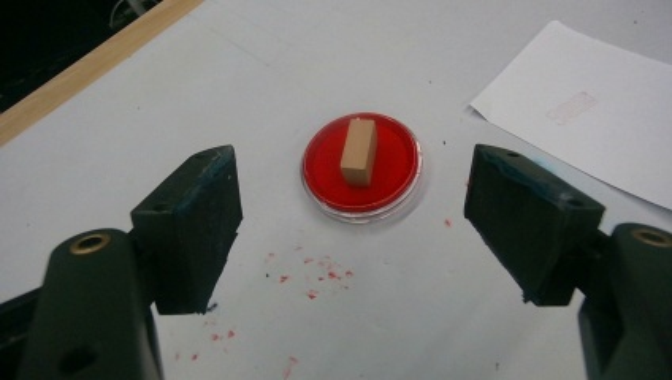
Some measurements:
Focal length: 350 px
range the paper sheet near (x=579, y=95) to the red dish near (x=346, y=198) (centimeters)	17.3
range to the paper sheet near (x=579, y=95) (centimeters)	23.0
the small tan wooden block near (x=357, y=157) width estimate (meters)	0.018
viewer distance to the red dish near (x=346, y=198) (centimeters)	21.4
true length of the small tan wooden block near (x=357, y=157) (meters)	0.040
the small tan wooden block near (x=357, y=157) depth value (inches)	7.8
